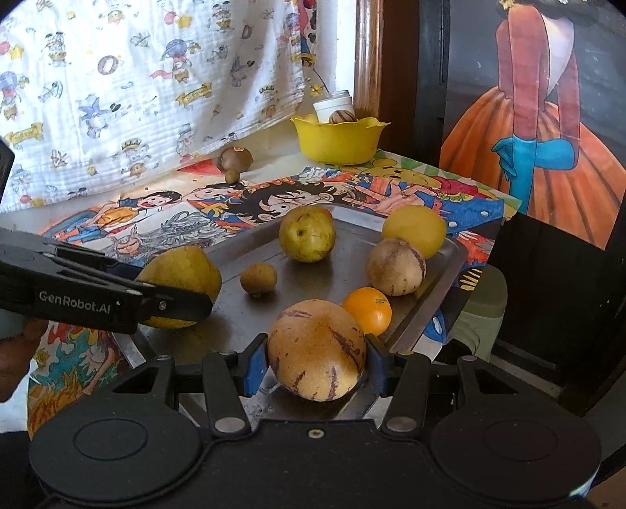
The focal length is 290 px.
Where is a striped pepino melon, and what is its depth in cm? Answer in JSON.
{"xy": [317, 347], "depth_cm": 11.4}
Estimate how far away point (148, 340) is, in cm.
18.3
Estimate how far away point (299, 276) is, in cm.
25.7
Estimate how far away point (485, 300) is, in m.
0.643
